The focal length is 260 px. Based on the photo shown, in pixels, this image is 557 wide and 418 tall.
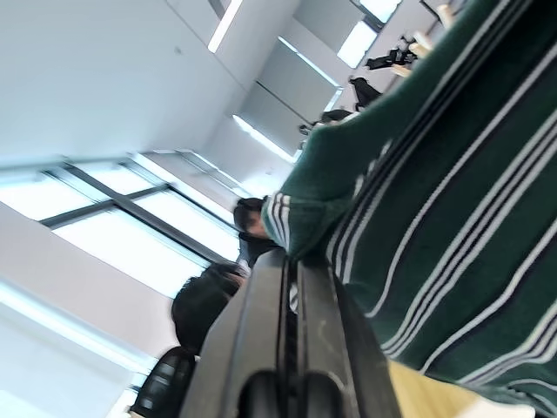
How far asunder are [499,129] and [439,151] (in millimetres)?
19

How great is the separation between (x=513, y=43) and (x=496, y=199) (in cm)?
5.7

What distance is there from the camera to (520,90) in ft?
0.28

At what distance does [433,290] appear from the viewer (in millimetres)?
114

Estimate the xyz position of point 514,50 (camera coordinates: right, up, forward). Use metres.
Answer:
(0.073, 0.056, 0.082)

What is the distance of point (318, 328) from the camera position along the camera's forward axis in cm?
6.0

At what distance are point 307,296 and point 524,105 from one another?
96mm

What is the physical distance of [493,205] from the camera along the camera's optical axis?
11.0 centimetres

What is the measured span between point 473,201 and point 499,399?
9.6cm

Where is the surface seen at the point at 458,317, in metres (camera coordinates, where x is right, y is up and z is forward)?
(0.078, -0.040, 0.118)

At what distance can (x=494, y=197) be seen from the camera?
4.27 inches

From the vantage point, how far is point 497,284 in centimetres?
11.1

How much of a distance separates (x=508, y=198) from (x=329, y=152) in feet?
0.28

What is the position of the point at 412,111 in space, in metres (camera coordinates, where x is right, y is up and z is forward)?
(0.043, 0.038, 0.088)

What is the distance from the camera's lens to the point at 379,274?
0.12 metres

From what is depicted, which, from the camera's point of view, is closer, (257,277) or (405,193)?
(257,277)

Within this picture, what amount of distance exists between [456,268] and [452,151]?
0.170 feet

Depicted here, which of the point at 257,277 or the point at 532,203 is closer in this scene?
the point at 257,277

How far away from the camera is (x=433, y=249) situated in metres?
0.11

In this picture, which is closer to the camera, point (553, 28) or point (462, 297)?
point (553, 28)

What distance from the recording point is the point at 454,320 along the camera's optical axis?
4.66 inches
